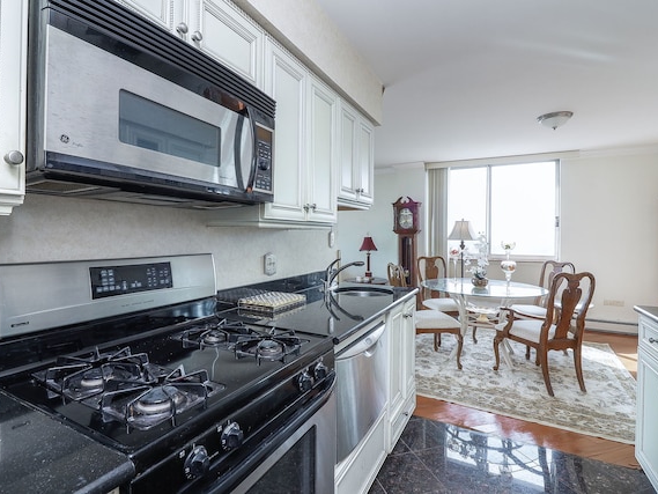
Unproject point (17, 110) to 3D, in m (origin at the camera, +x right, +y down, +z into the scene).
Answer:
(-0.62, -0.27, 0.69)

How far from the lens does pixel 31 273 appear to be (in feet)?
3.07

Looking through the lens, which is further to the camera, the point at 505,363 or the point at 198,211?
the point at 505,363

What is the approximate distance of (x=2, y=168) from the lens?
26.4 inches

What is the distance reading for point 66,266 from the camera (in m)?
1.02

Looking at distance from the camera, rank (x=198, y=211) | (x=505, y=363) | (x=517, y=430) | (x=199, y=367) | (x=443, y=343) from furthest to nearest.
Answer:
1. (x=443, y=343)
2. (x=505, y=363)
3. (x=517, y=430)
4. (x=198, y=211)
5. (x=199, y=367)

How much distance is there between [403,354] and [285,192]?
47.3 inches

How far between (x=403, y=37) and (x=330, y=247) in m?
1.43

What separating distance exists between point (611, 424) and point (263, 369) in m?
2.64

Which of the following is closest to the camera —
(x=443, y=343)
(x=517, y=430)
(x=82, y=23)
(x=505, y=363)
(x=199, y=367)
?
(x=82, y=23)

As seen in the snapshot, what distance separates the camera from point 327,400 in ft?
3.77

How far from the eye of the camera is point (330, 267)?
2296 mm

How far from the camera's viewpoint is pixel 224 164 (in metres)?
1.17

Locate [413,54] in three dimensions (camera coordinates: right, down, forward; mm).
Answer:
(533, -1216, 2262)

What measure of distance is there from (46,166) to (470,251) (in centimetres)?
541

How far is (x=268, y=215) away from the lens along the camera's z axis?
4.77 ft

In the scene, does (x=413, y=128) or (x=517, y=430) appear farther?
(x=413, y=128)

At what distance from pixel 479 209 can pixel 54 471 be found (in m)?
5.70

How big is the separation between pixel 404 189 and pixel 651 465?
4.53 m

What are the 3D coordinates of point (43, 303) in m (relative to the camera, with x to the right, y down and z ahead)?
(-0.78, 0.16, 0.95)

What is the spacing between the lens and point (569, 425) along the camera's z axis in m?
2.37

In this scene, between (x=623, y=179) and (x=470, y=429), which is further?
(x=623, y=179)

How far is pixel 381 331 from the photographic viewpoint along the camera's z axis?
170 cm
